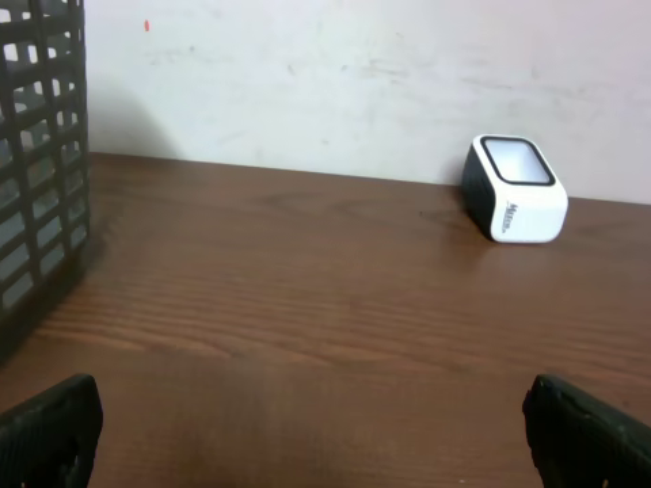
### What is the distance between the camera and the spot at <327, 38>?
~525 millimetres

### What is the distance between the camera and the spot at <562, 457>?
~79 millimetres

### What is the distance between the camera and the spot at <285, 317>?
~358 millimetres

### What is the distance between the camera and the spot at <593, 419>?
~74 millimetres

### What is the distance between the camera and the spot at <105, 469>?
~237 millimetres

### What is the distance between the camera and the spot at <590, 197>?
~635 millimetres

